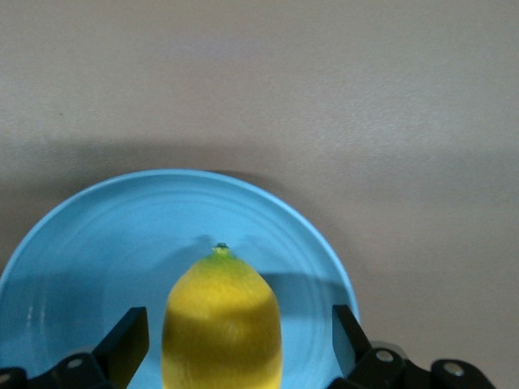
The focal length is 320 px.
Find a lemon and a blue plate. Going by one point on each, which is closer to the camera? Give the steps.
Lemon: pixel (222, 323), depth: about 13.3 cm
Blue plate: pixel (109, 253), depth: about 17.1 cm
Compare the depths: 13.3 < 17.1
Closer: lemon
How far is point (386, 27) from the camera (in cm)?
17.1
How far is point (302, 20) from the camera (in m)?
0.169
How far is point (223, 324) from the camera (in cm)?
13.3
